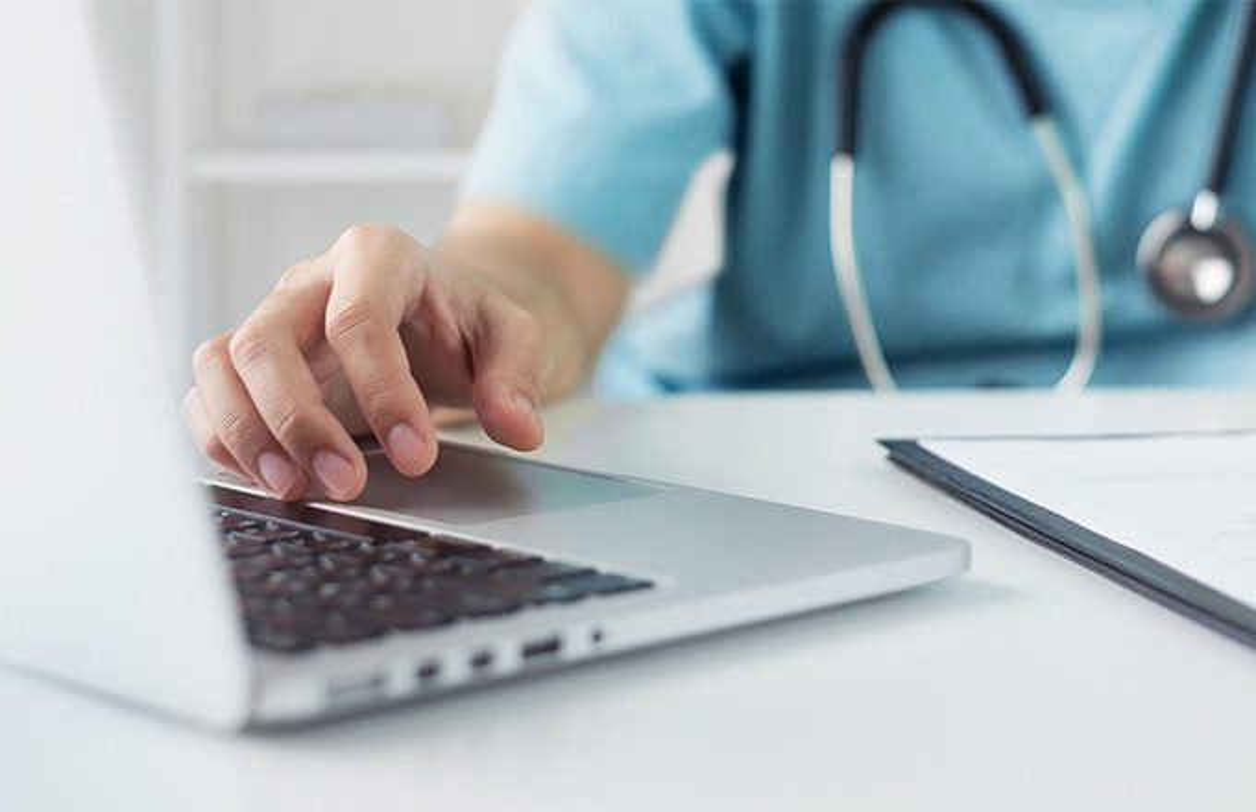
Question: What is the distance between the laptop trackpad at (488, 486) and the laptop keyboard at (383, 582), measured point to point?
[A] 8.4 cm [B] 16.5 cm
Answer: [B] 16.5 cm

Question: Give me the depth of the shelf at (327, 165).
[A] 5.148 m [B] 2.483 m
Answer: [B] 2.483 m

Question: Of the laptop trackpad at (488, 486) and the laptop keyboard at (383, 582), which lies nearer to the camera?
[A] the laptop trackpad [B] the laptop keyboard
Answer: [B] the laptop keyboard

